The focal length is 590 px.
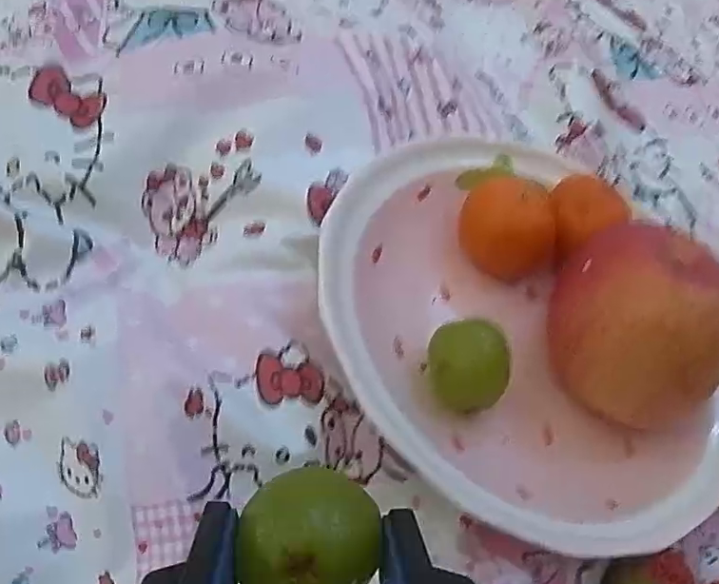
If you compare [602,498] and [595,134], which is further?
[595,134]

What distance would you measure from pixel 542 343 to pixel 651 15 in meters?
0.392

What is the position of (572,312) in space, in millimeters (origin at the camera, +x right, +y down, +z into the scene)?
(80, 6, 209)

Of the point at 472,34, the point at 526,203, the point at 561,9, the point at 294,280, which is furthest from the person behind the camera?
the point at 561,9

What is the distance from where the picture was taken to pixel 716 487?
190 millimetres

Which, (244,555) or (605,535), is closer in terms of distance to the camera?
(244,555)

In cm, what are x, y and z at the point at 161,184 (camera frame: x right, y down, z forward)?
(-8.3, -4.8, 23.8)

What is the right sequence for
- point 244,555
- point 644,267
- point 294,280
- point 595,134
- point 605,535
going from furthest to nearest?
1. point 595,134
2. point 294,280
3. point 644,267
4. point 605,535
5. point 244,555

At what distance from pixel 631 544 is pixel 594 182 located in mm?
165

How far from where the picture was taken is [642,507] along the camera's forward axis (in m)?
0.190

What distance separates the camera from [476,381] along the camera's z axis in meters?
0.200

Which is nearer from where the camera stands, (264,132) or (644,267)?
(644,267)

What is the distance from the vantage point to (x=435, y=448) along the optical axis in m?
0.189

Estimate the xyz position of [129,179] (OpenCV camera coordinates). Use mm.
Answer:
(-95, -50, 232)

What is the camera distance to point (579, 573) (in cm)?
17.4

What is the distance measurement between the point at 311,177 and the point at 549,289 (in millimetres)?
117

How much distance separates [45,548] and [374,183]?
0.612 feet

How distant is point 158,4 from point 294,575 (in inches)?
12.32

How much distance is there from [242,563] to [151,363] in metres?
0.095

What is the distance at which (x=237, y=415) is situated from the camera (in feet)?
0.602

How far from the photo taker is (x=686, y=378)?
185 mm

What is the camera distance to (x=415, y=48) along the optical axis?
0.314 meters

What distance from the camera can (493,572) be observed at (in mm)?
167
